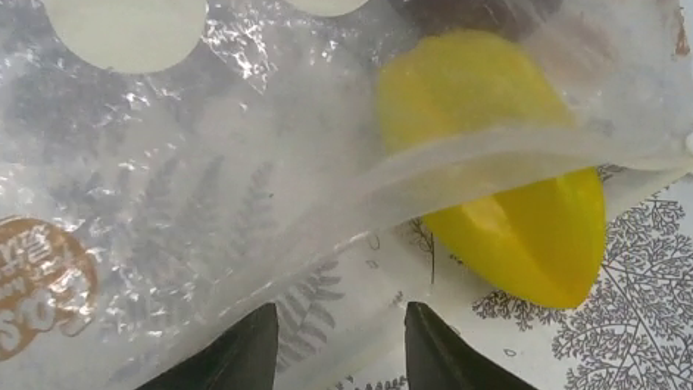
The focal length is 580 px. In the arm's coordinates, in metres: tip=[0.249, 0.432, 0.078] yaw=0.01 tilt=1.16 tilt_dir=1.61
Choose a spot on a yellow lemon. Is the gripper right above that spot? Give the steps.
Yellow lemon: pixel (521, 237)
Going straight down, the gripper lands at: (353, 344)
Error right in the image ~ 0.053 m
Error up in the image ~ 0.028 m
Image right, in the arm's axes = (cos(yaw), sin(yaw)) = (cos(0.01), sin(0.01)) = (1.000, 0.010)
Image up, in the arm's axes = (-sin(yaw), cos(yaw)) = (-0.010, 1.000)
Move = error right * image right + error up * image up = 0.053 * (1.000, 0.010) + 0.028 * (-0.010, 1.000) = (0.053, 0.029) m
Goal = tip + move = (0.249, 0.432) + (0.053, 0.029) = (0.302, 0.461) m
Distance to move = sqrt(0.053**2 + 0.029**2) = 0.060 m
Lined up (within 0.02 m)? 0.060 >= 0.02, so no
